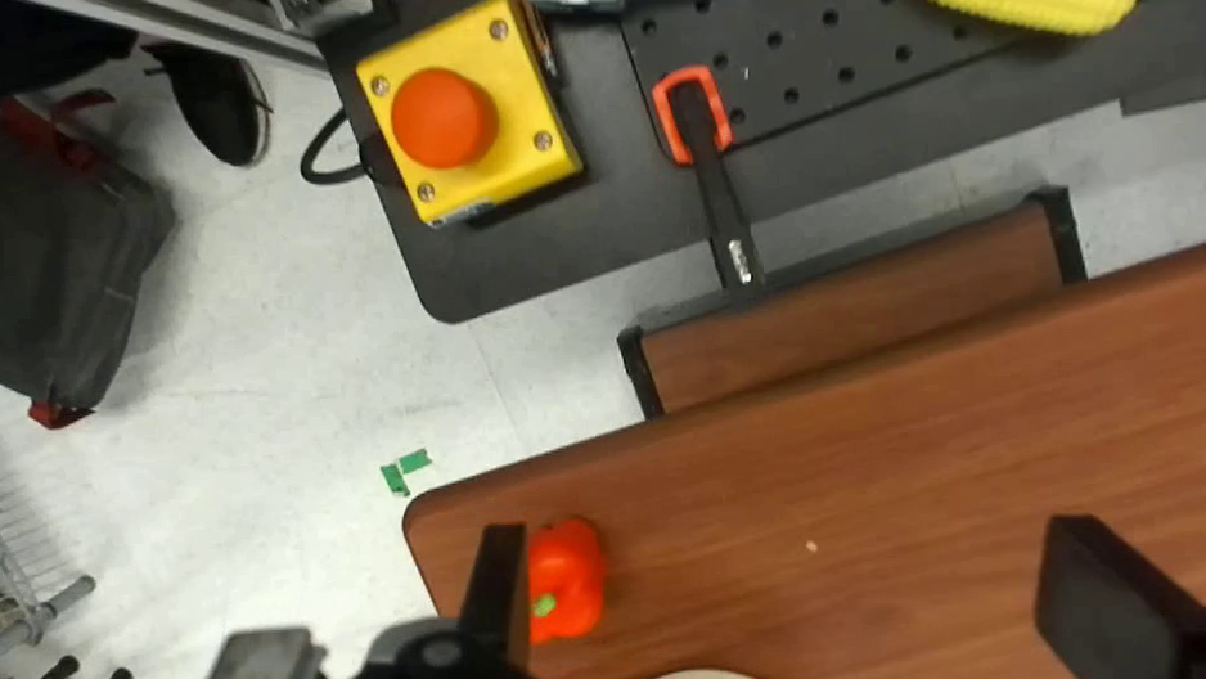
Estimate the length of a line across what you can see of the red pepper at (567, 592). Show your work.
True span ≈ 5.6 cm
Endpoints: (564, 520), (569, 637)
Span in the image = √((569 - 564)² + (637 - 520)²) = 117 px
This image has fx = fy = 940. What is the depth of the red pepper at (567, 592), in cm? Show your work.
Distance from the camera = focal length · true span / span in the image = 940 · 5.6 / 117 = 45.0 cm
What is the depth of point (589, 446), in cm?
46.0
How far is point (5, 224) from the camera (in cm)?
107.8
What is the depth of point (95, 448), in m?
1.31
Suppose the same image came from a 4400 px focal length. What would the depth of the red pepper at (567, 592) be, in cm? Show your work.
Distance from the camera = focal length · true span / span in the image = 4400 · 5.6 / 117 = 210.6 cm
